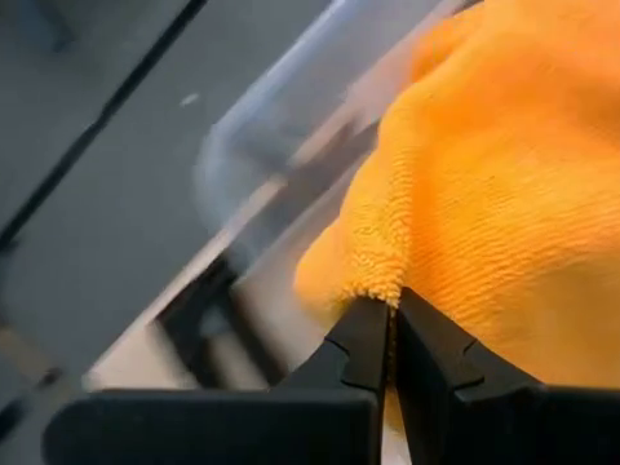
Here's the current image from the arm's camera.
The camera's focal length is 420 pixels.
depth of the orange towel at column 375, row 274
Answer in a sentence.
The distance from the camera to the orange towel at column 375, row 274 is 9.8 cm.
checking depth order, the surface at column 514, row 129 or the surface at column 177, row 43 nearer the camera? Answer in a sentence.
Looking at the surface at column 514, row 129 and the surface at column 177, row 43, the camera sits closer to the surface at column 514, row 129.
Report the depth value at the surface at column 537, row 368. Answer in a sentence.
The depth of the surface at column 537, row 368 is 13.2 cm.
Of the surface at column 22, row 262 and the surface at column 184, row 87, is the latter farther from the camera? (Y/N)
N
Between the orange towel at column 375, row 274 and the surface at column 514, row 129, how far is it? Answer in a sentence.
The distance from the surface at column 514, row 129 to the orange towel at column 375, row 274 is 9.6 cm.
Which is at less depth: the surface at column 167, row 222 or the surface at column 545, row 247? Answer in a sentence.
Of the surface at column 167, row 222 and the surface at column 545, row 247, the lower depth value goes to the surface at column 545, row 247.
What is the distance between the surface at column 22, row 262 and the surface at column 537, row 368, measured point to point? Answer in a sentence.
A string stretched from the surface at column 22, row 262 to the surface at column 537, row 368 would measure 222.2 cm.
Not the pixel distance, the real one: how far is the surface at column 184, row 87 from the surface at column 167, row 222? Answer in a sentence.
Taking depth into account, the surface at column 184, row 87 and the surface at column 167, row 222 are 50.8 cm apart.
